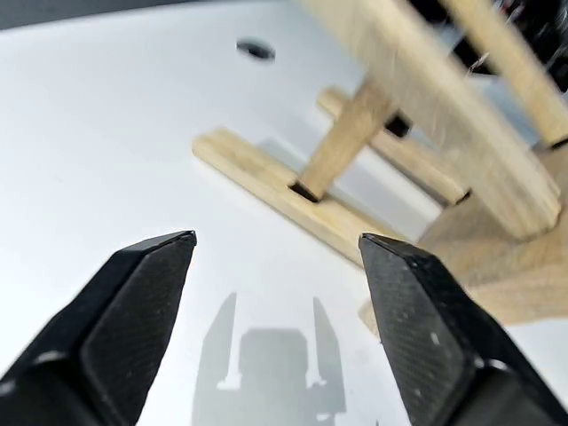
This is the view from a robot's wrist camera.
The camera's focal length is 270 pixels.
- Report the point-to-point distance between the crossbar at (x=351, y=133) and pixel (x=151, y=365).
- approx. 17.7 centimetres
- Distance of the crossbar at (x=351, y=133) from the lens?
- approx. 19.0 centimetres
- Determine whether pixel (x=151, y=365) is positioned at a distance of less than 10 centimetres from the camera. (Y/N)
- Y
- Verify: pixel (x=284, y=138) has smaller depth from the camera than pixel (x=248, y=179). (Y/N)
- N
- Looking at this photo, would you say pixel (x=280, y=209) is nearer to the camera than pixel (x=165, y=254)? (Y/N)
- N
